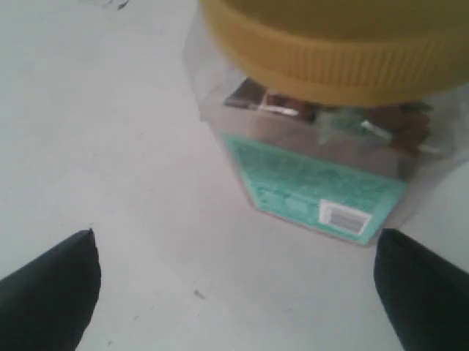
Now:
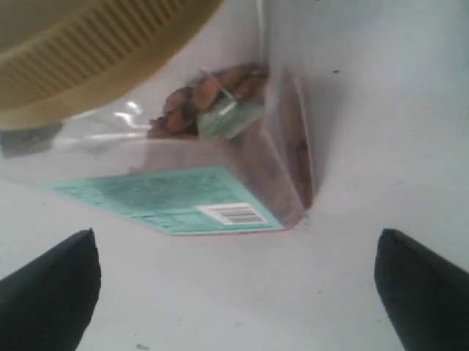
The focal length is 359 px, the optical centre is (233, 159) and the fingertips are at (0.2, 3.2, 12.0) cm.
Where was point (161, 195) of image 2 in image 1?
[309, 181]
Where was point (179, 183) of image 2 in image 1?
[341, 180]
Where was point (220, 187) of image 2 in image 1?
[371, 196]
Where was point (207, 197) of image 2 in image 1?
[346, 198]
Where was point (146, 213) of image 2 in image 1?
[271, 186]
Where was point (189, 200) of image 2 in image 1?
[325, 194]
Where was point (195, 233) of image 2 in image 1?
[279, 216]
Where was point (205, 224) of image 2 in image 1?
[303, 214]
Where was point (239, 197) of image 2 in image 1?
[374, 210]
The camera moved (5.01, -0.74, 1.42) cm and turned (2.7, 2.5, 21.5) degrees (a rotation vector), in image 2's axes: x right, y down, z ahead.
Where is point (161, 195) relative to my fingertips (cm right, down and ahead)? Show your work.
Match in image 1: (309, 181)
Lens distortion: small
With the camera's turn undone = (309, 181) rotated by (-2.7, -2.5, -21.5) degrees = (299, 171)
Parallax in x = 299 − 161 = 138 px
Pixels from centre = 299 − 233 = 66 px
Depth = (focal length × move right − pixels from centre × move ahead) / parallax = (359 × 5.01 − 66 × 1.42) / 138 = (1798.59 − 93.72) / 138 = 1704.87 / 138 = 12.4 cm
Right of the camera = (x − centre x) × depth / focal length = (161 − 233) × 12.4 / 359 = -2.5 cm
Down from the camera = (y − centre y) × depth / focal length = (195 − 159) × 12.4 / 359 = 1.2 cm
Offset = (right, down, depth) − fingertips = (-2.5, 1.2, 12.4) − (0.2, 3.2, 12.0) = (-2.7, -2.0, 0.4) cm
If I closed now, would that point be between the fingertips? maybe
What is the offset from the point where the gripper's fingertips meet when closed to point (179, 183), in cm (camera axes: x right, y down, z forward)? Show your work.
Match in image 1: (341, 180)
Lens distortion: small
With the camera's turn undone = (341, 180) rotated by (-2.7, -2.5, -21.5) degrees = (328, 158)
Parallax in x = 328 − 179 = 149 px
Pixels from centre = 328 − 233 = 95 px
Depth = (focal length × move right − pixels from centre × move ahead) / parallax = (359 × 5.01 − 95 × 1.42) / 149 = (1798.59 − 134.9) / 149 = 1663.69 / 149 = 11.2 cm
Right of the camera = (x − centre x) × depth / focal length = (179 − 233) × 11.2 / 359 = -1.7 cm
Down from the camera = (y − centre y) × depth / focal length = (183 − 159) × 11.2 / 359 = 0.7 cm
Offset = (right, down, depth) − fingertips = (-1.7, 0.7, 11.2) − (0.2, 3.2, 12.0) = (-1.9, -2.5, -0.8) cm
If I closed now, would that point be between the fingertips? no
